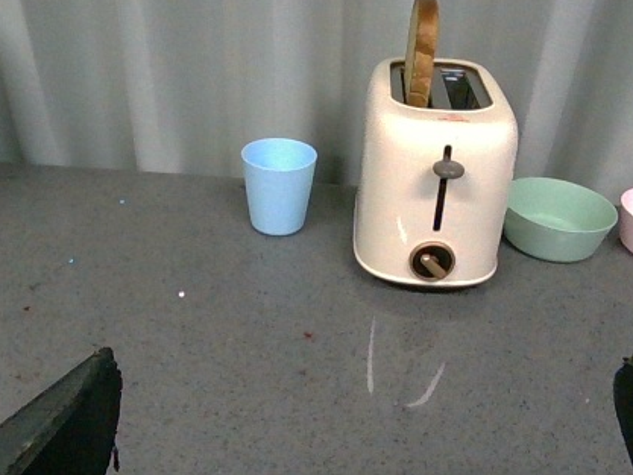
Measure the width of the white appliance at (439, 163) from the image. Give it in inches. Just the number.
4.9

